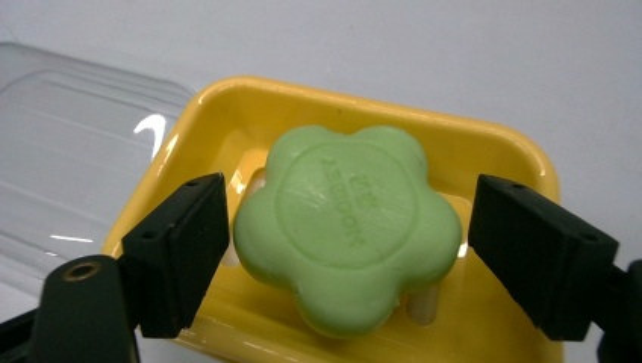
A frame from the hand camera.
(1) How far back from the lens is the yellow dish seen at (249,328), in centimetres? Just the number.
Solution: 9.2
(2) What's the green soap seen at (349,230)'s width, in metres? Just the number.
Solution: 0.059
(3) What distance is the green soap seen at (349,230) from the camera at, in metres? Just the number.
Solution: 0.086
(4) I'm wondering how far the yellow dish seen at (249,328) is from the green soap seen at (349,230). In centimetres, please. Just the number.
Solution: 4.0
